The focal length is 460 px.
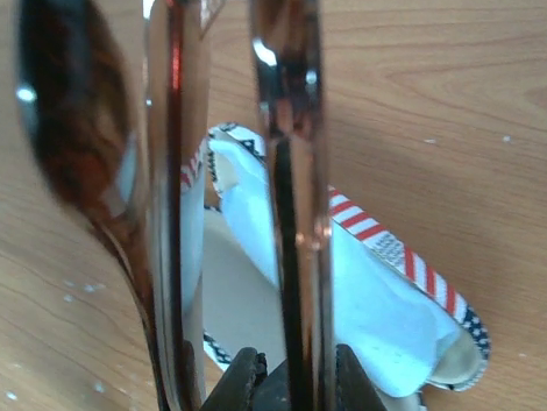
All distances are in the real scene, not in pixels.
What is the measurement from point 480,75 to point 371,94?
56mm

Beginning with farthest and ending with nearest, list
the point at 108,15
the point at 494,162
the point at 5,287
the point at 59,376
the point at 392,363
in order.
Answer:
the point at 108,15
the point at 5,287
the point at 59,376
the point at 494,162
the point at 392,363

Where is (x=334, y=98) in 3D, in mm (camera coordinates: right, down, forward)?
(34, -60, 256)

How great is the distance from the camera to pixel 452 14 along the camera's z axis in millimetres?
242

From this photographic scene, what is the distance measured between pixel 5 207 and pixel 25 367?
0.374 ft

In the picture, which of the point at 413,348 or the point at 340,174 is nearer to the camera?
the point at 413,348

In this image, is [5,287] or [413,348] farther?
[5,287]

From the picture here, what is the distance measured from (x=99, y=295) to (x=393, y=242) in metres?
0.191

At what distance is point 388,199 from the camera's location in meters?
0.232

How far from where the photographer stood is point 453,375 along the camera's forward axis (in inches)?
7.05

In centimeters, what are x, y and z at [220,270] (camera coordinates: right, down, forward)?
(-2.7, 3.4, 23.7)

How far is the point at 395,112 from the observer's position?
0.241 metres

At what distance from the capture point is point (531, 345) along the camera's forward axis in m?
0.194

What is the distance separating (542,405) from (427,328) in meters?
0.072

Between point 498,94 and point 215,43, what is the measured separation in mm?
173

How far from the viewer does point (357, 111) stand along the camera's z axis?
0.249 m

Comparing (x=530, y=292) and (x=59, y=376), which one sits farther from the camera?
(x=59, y=376)

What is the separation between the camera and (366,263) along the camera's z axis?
18.0cm

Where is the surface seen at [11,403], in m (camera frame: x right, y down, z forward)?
(-0.165, 0.125, 0.288)

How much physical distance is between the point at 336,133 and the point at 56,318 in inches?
8.24

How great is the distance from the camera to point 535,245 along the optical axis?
0.664 feet

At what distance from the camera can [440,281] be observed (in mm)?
169

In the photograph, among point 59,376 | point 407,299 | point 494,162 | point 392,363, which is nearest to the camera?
point 407,299
